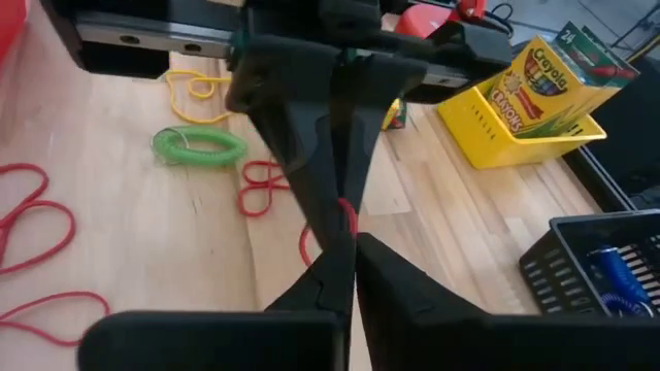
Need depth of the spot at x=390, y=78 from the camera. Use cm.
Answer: roughly 13.0 cm
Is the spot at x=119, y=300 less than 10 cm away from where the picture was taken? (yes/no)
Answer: no
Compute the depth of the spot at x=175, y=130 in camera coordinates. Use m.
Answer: roughly 0.235 m
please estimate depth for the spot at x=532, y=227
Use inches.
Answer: roughly 12.4 in
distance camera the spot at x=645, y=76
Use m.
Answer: roughly 1.854 m
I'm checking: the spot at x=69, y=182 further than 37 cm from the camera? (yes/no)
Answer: no
